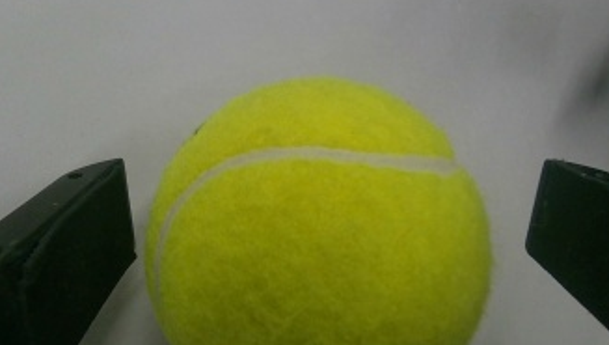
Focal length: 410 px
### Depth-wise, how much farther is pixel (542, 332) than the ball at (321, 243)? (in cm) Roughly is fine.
Pixel (542, 332) is farther by 8 cm.

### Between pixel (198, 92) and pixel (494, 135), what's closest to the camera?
It looks like pixel (198, 92) is nearer.

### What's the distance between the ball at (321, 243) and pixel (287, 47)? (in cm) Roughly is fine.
Approximately 11 cm.

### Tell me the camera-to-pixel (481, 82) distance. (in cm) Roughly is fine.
17 cm or so.

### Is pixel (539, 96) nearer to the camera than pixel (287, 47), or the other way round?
Pixel (287, 47), by the look of it.

